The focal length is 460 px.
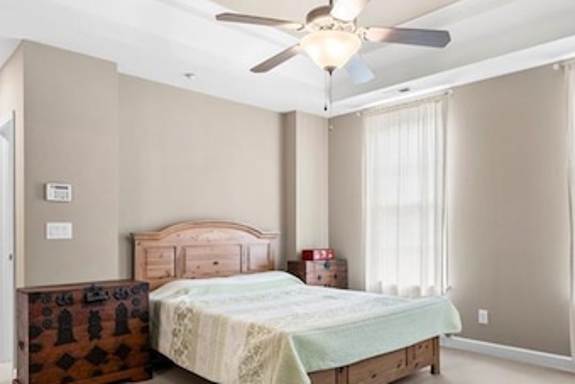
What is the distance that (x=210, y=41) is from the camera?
440 cm

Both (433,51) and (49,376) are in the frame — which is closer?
(49,376)

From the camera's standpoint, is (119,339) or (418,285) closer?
(119,339)

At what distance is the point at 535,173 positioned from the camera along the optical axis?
4.17 metres

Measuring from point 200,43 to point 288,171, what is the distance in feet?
6.96

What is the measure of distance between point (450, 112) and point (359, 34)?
7.98ft

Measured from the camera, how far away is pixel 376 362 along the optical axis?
129 inches

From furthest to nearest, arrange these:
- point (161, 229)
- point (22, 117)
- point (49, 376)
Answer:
1. point (161, 229)
2. point (22, 117)
3. point (49, 376)

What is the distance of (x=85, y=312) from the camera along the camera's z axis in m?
3.52

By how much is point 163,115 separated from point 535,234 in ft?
12.8

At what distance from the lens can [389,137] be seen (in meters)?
5.47

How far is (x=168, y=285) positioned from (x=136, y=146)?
143 centimetres

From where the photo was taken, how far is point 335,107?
5.78 m

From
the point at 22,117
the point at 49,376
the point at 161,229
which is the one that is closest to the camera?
the point at 49,376

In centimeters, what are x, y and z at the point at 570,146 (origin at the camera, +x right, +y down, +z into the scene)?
(250, -40, 390)

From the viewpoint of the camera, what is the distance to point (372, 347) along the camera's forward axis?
315 centimetres

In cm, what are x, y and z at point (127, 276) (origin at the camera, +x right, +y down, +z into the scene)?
(-155, 85, 463)

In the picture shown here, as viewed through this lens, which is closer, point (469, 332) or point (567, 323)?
point (567, 323)

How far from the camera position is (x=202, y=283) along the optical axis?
4.39 meters

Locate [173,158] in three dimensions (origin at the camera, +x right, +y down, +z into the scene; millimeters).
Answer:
(-1196, -342, 5078)

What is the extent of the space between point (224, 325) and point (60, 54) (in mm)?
2688

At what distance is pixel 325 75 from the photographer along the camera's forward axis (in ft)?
17.8

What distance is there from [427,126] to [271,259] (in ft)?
7.97
